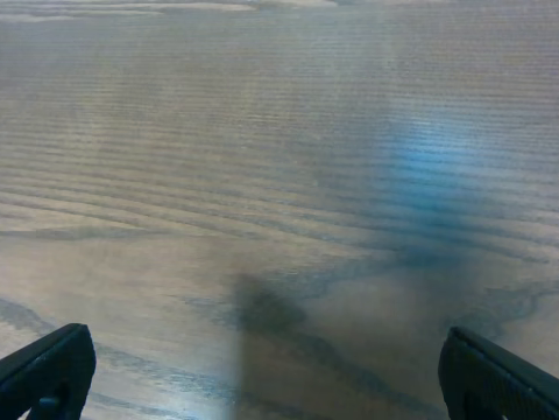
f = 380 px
[request] Estimate the camera's range to pixel (326,189). Answer in inches. No need to be exact. Digits only.
[reply] 8
[request] Estimate the camera's range to pixel (472,308). Answer in inches. No need to be exact. Digits only.
[reply] 7
[request] Estimate the camera's range to pixel (342,392). Answer in inches. No need to be exact. Digits only.
[reply] 7
[request] Estimate the camera's range to pixel (348,320). Answer in inches. No need to be exact. Digits only.
[reply] 7
[request] Estimate the camera's range to pixel (212,218). Answer in inches. No need to be exact. Digits only.
[reply] 8
